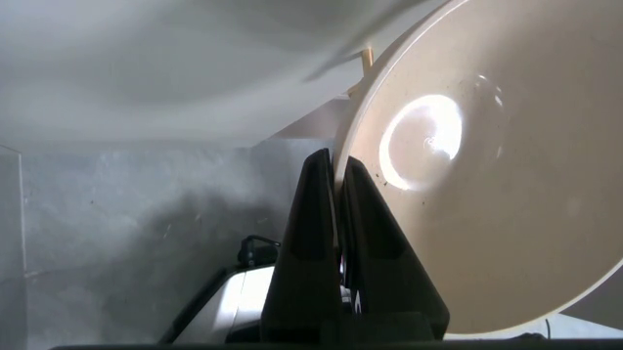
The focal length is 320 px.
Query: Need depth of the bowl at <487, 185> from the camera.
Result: 17.4 centimeters
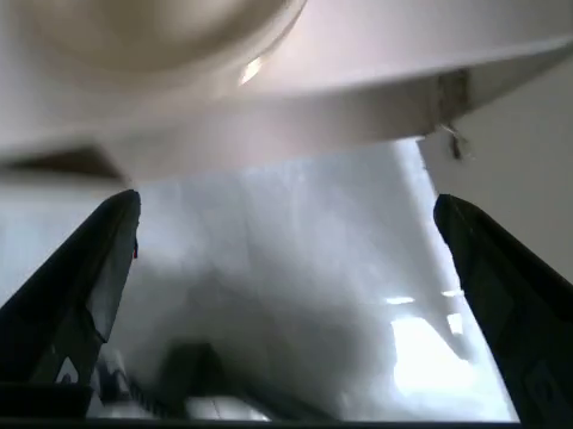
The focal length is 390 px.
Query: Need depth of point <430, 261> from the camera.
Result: 64.7 centimeters
